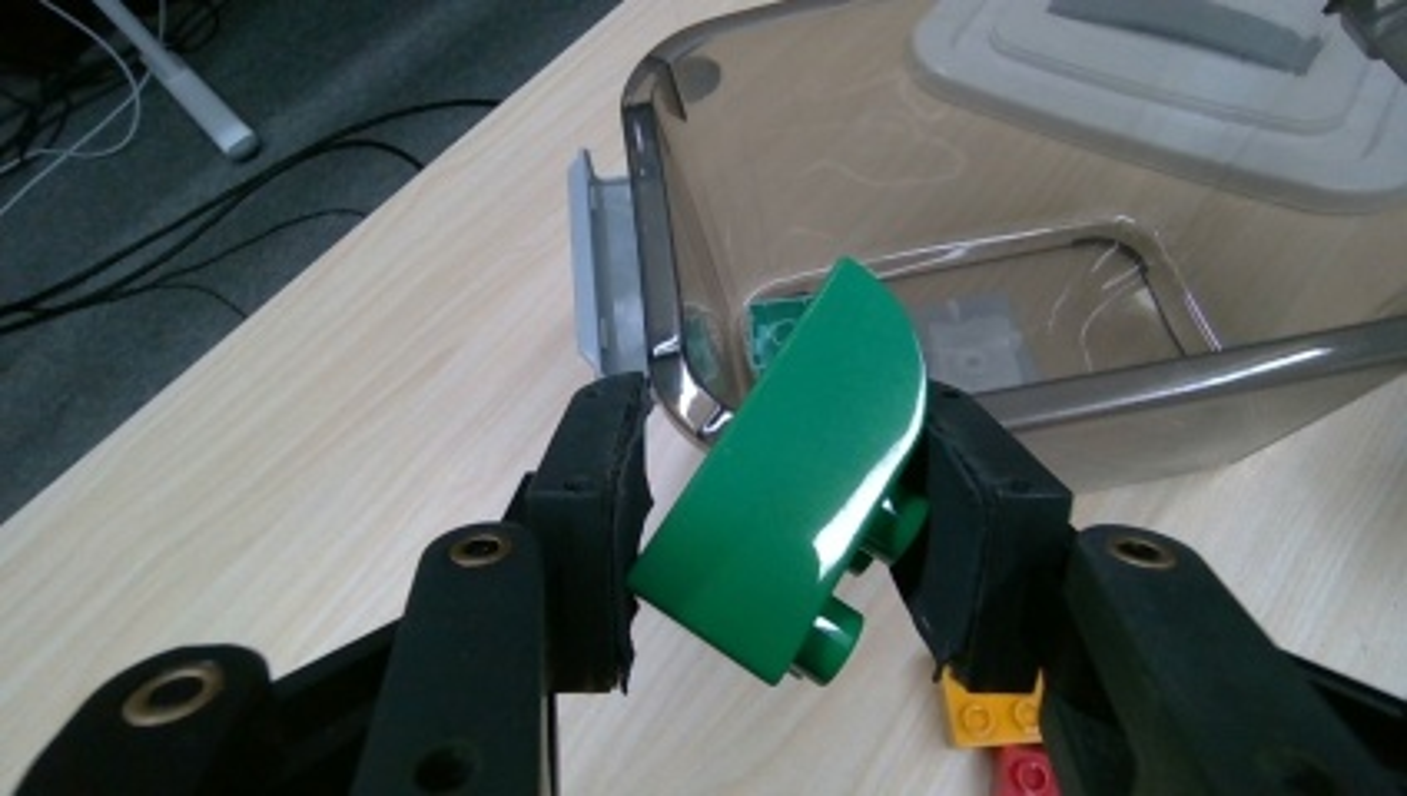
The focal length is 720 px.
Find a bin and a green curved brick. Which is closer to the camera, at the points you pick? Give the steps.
Bin: at (1063, 389), depth: about 16.3 cm
Green curved brick: at (798, 475), depth: about 8.8 cm
Comparison: 8.8 < 16.3
Closer to the camera: green curved brick
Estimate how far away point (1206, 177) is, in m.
0.334
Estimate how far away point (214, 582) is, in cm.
32.0
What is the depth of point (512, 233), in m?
0.390
